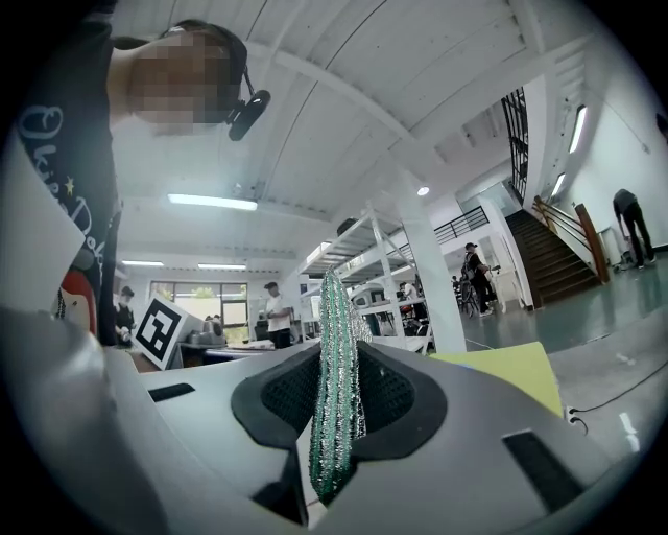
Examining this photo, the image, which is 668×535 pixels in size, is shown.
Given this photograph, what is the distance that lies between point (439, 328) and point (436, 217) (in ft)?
22.004

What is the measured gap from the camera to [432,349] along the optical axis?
139.9cm

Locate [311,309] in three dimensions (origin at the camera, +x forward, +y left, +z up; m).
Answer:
(6.007, 1.130, -1.711)

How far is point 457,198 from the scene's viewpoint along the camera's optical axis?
5.544 metres

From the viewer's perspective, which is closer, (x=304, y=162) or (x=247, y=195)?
(x=304, y=162)

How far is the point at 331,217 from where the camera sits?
2.916 m

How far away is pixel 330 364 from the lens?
82 mm

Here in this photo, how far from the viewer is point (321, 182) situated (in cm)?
218.2

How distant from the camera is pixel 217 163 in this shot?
1469mm

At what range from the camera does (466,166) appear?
15.261 feet

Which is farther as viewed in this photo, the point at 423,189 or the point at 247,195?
the point at 423,189

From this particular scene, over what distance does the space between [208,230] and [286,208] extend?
1.841 metres

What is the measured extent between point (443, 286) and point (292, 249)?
374.2 centimetres

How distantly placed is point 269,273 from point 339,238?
4.492m

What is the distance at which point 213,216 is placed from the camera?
7.761ft

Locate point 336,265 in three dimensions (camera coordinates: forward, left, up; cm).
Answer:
(266.7, 6.4, 0.4)

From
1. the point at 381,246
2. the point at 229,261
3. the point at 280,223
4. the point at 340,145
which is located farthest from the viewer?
the point at 229,261

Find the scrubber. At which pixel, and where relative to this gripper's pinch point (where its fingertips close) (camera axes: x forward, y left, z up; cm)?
(335, 375), offset (-2.9, -0.4, -0.8)
